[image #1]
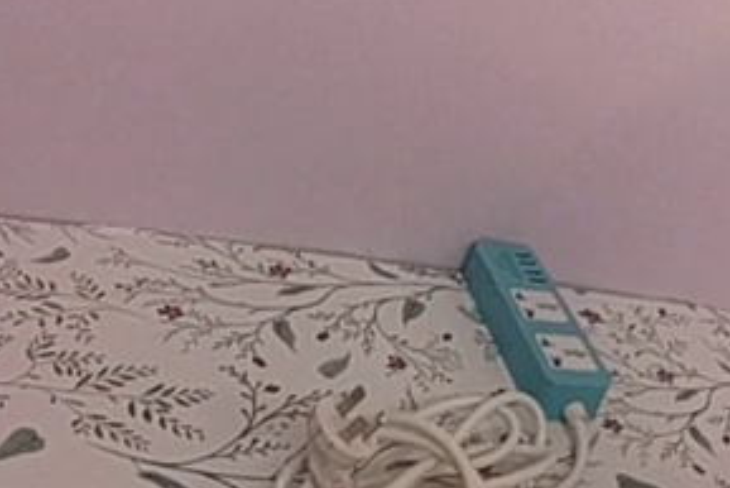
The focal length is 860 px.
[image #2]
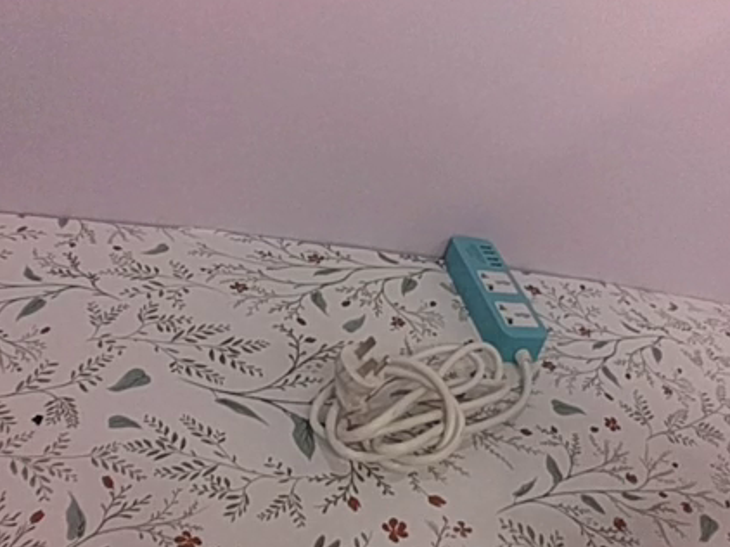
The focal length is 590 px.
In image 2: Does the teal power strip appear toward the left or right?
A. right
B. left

A

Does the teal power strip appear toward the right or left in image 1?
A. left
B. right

B

